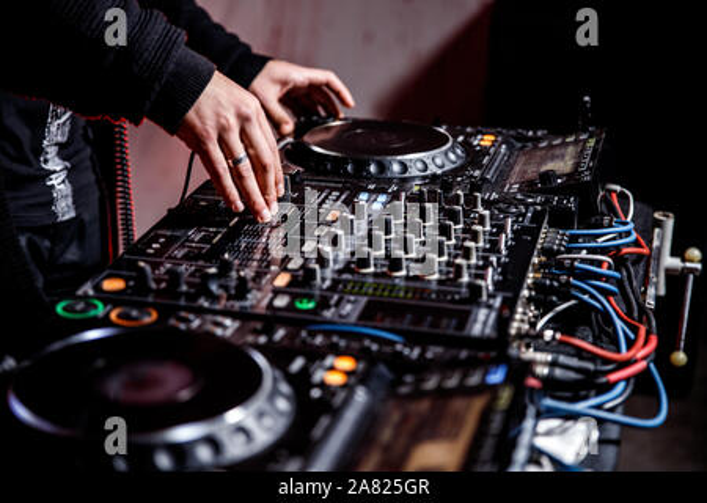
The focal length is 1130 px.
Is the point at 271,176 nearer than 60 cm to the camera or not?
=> No.
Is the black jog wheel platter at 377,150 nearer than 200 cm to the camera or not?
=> Yes.
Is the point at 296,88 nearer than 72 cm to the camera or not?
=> No.
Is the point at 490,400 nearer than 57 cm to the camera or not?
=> No.
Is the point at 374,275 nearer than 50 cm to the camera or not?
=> No.
